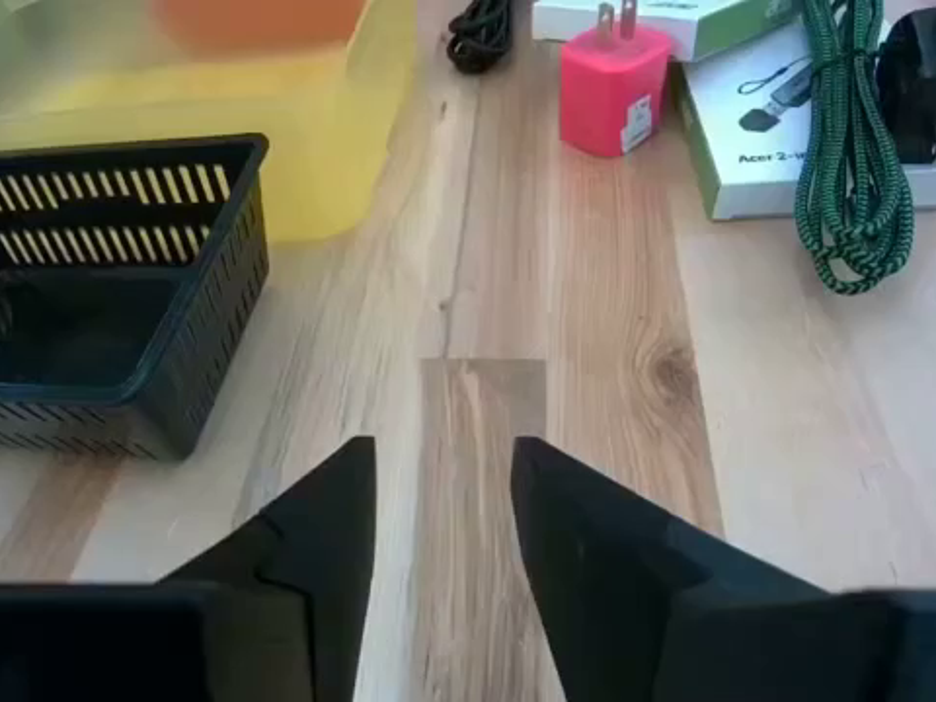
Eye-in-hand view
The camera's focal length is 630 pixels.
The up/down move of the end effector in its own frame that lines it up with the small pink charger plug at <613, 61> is 7.9 cm up.
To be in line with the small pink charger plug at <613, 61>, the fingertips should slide 7.2 cm to the right.
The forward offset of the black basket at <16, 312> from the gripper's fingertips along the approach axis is 15.1 cm.
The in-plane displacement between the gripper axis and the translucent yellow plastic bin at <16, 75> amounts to 23.6 cm to the left and 8.6 cm up.
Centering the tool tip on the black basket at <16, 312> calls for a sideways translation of 16.4 cm to the left.
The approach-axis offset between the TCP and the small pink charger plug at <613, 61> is 16.2 cm.
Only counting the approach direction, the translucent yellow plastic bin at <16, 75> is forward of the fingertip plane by 31.3 cm.
